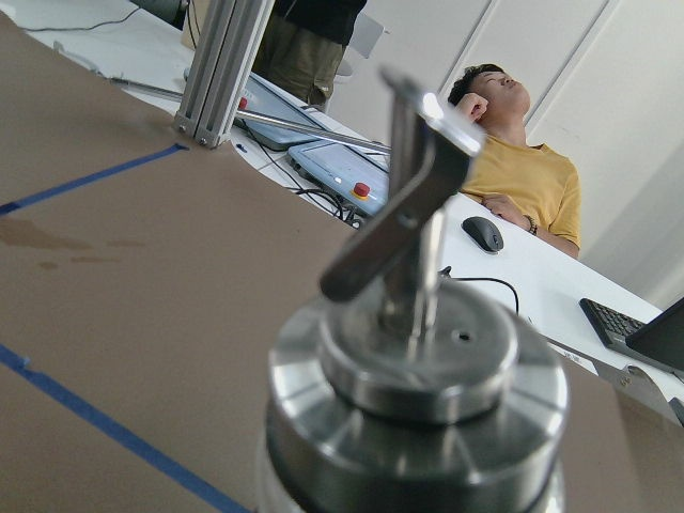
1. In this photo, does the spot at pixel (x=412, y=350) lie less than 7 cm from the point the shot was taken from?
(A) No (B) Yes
(A)
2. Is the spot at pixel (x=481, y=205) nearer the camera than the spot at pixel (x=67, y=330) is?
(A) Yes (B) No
(B)
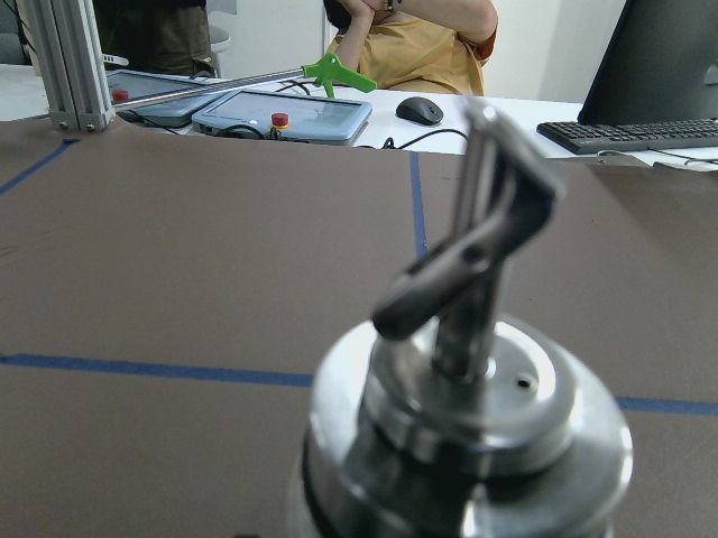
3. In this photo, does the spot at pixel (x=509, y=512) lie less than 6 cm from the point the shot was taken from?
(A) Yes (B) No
(B)
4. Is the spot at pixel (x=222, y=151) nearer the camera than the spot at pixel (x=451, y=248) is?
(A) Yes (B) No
(B)
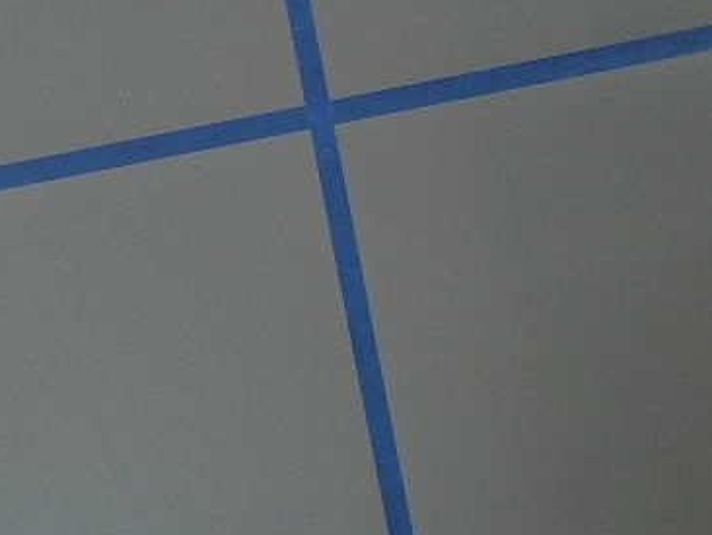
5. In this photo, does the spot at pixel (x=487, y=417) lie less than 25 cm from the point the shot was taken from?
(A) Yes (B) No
(B)
